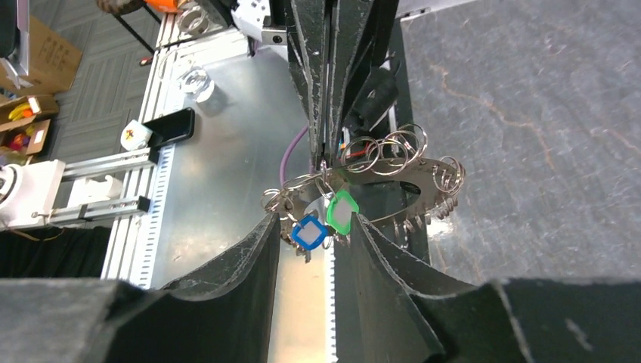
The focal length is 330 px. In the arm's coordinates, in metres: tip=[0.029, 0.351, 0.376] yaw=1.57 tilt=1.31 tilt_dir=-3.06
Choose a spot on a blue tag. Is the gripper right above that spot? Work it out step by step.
Blue tag: at (310, 231)
Going straight down, the gripper lands at: (393, 291)
Error right in the picture ≈ -0.013 m
Error up in the picture ≈ 0.005 m
Picture right, in the arm's axes = (cos(yaw), sin(yaw)) = (cos(1.57), sin(1.57)) = (0.001, 1.000)
Picture up, in the arm's axes = (-sin(yaw), cos(yaw)) = (-1.000, 0.001)
Move = error right * picture right + error up * picture up = -0.013 * (0.001, 1.000) + 0.005 * (-1.000, 0.001) = (-0.005, -0.013) m
Goal = tip + move = (0.029, 0.351) + (-0.005, -0.013) = (0.024, 0.338) m
Length of the move = sqrt((-0.005)^2 + (-0.013)^2) = 0.014 m
Lined up (within 0.02 m)? 0.014 < 0.02, so yes
